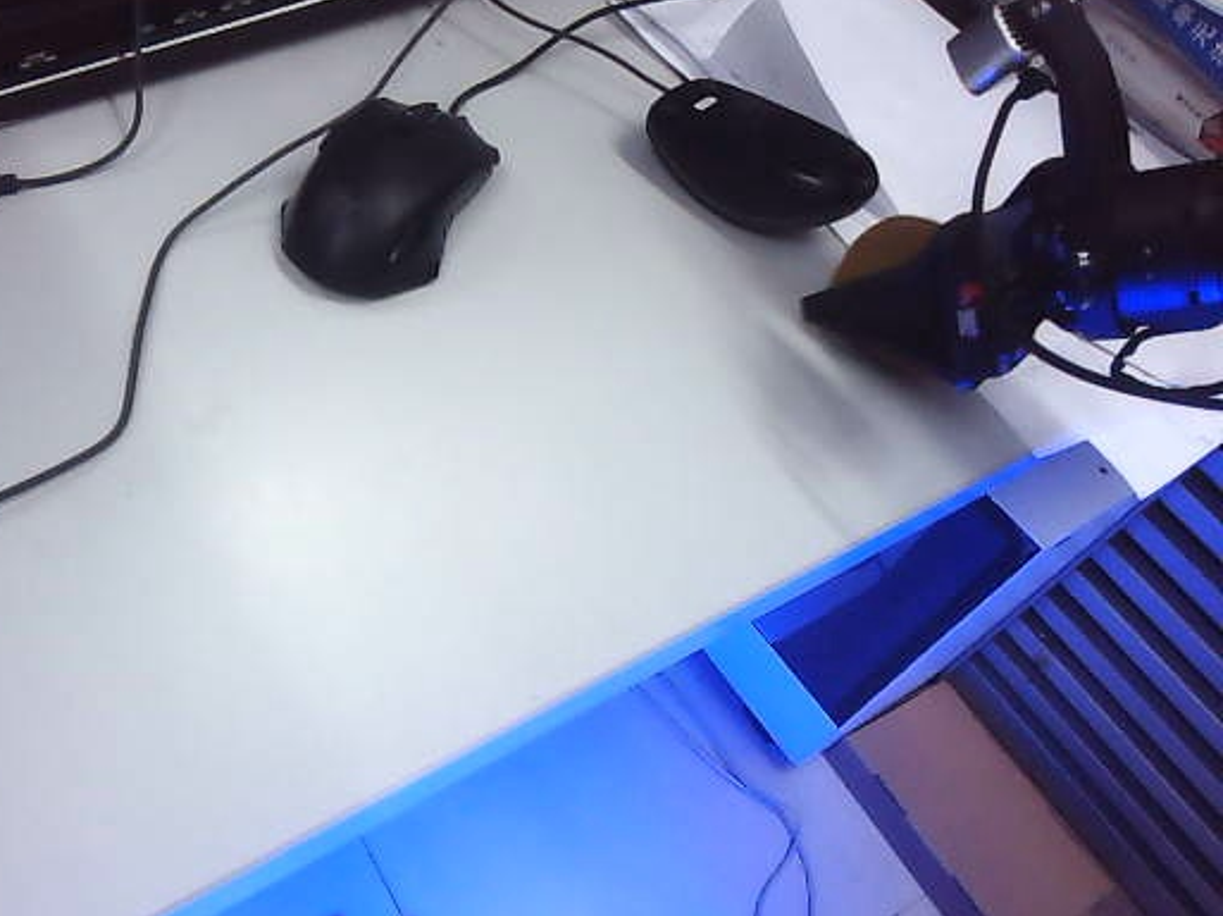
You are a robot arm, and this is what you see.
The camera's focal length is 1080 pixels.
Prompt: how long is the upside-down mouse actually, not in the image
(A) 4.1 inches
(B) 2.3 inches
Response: A

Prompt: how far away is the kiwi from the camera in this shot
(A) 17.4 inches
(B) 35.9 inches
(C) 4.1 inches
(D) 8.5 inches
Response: A

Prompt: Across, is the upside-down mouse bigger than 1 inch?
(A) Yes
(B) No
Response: A

